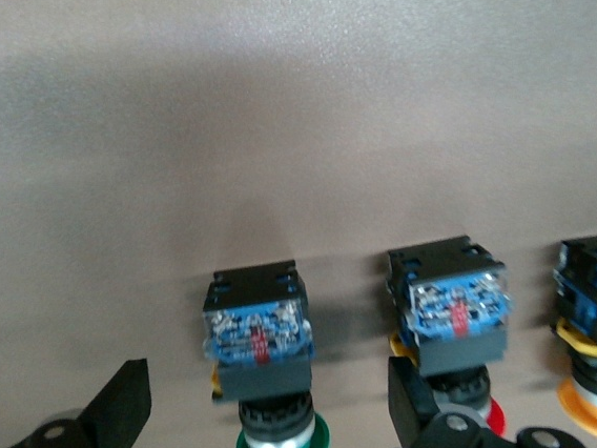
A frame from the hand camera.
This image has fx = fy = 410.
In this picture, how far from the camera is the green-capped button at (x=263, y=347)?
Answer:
approximately 138 millimeters
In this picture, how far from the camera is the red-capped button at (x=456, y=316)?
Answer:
approximately 136 millimeters
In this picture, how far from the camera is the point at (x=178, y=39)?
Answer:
approximately 123 millimeters
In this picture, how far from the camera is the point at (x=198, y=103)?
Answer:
approximately 131 millimeters
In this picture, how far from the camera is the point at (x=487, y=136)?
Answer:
approximately 142 millimeters
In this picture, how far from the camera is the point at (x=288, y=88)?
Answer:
approximately 131 millimeters
